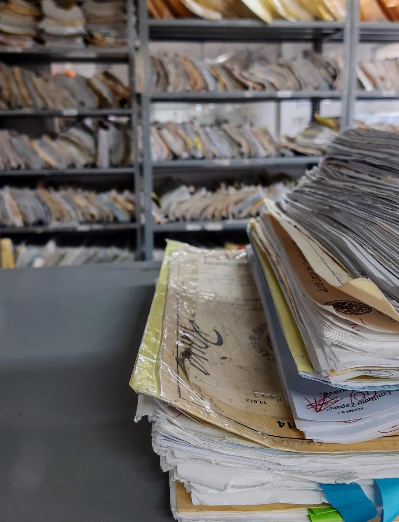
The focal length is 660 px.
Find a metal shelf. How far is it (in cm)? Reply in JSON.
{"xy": [244, 31], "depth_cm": 300.6}
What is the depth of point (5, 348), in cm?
118.9
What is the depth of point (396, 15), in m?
2.956
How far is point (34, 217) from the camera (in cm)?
311.4
